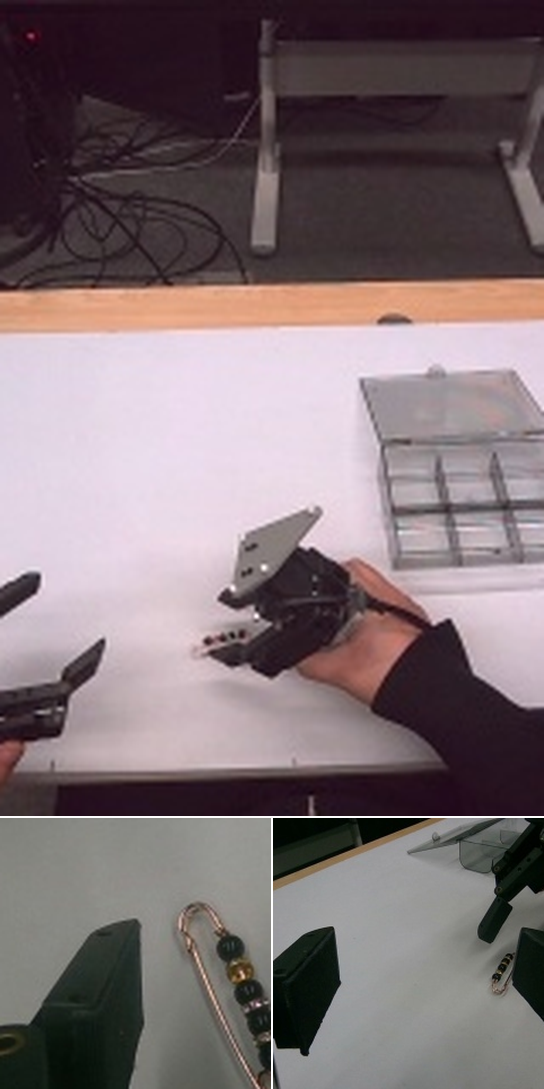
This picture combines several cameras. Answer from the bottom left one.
Depth to the copper safety pin at pixel (x=239, y=996), please.
A) 1.3cm
B) 2.8cm
C) 12.3cm
D) 5.9cm
Answer:
C) 12.3cm
Which one is closer to the lens, pixel (x=241, y=1070) or pixel (x=31, y=1037), in this image?
A) pixel (x=31, y=1037)
B) pixel (x=241, y=1070)
Answer:
A) pixel (x=31, y=1037)
I'm trying to tell which is farther from the camera, pixel (x=245, y=965) or pixel (x=221, y=841).
A) pixel (x=221, y=841)
B) pixel (x=245, y=965)
Answer:
A) pixel (x=221, y=841)
Range to pixel (x=230, y=1072)?
A) 19.2cm
B) 7.6cm
C) 12.1cm
D) 30.6cm
Answer:
C) 12.1cm
Is pixel (x=116, y=851) farther from the camera than pixel (x=193, y=1074)?
A) No
B) Yes
Answer:
B) Yes
Straight-line distance, the copper safety pin at pixel (x=239, y=996) to pixel (x=230, y=1072)?
Answer:
1.9cm
What's the as-the-crow-flies distance from pixel (x=221, y=841) to pixel (x=116, y=851)?
A) 7.1cm
B) 2.3cm
C) 4.9cm
D) 3.4cm
Answer:
D) 3.4cm
